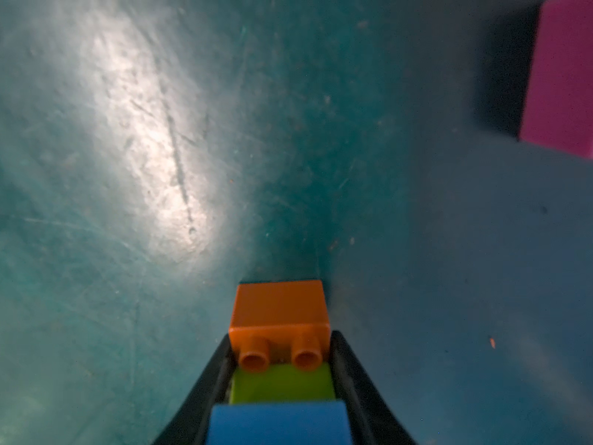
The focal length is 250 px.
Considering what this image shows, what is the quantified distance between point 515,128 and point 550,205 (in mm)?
30

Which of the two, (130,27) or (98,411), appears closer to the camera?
(130,27)

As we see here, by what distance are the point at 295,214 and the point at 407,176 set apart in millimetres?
36

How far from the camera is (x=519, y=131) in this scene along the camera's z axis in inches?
2.98

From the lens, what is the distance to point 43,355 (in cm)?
10.4

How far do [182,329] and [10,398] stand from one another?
10.6cm

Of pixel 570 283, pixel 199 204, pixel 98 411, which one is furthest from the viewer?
pixel 98 411

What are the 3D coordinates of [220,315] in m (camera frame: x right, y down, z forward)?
(-0.031, 0.035, 0.099)

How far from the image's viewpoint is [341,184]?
0.258 feet

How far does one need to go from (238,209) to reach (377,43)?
0.057m

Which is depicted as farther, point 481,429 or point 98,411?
point 481,429

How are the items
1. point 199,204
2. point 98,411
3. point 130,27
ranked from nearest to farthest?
point 130,27
point 199,204
point 98,411

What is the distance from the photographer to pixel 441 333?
0.110 meters

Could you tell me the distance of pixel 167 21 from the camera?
57 mm

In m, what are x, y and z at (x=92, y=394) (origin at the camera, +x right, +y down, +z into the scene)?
(-0.102, 0.079, 0.116)

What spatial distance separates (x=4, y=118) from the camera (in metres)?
0.063

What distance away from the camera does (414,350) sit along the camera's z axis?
0.374 ft

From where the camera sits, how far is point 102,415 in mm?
125

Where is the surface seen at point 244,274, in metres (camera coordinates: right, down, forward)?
(-0.020, 0.018, 0.091)

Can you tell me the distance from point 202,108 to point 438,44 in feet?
0.205

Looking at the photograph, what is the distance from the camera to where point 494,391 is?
13.0cm

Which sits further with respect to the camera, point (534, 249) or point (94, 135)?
point (534, 249)

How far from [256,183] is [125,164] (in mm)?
40
